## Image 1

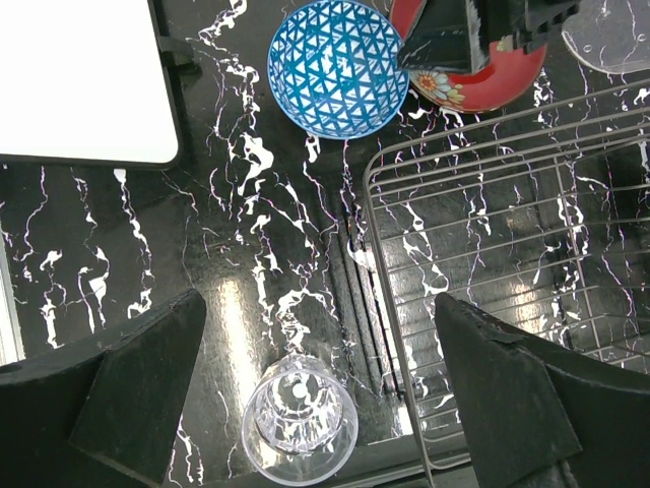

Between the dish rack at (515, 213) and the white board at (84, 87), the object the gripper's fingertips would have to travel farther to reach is the dish rack.
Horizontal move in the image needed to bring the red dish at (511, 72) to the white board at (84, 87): left.
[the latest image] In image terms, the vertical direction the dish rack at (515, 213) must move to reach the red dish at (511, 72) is up.
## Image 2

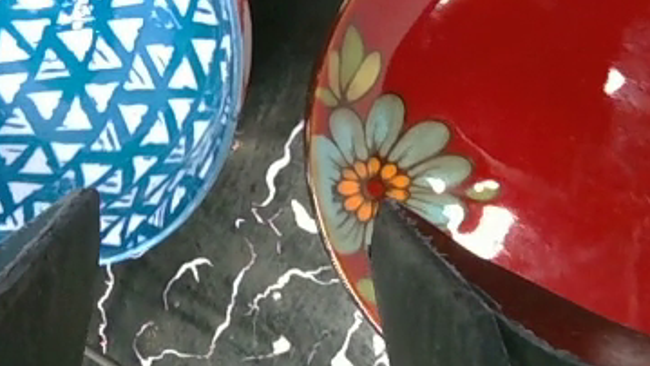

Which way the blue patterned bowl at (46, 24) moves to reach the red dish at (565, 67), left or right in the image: right.
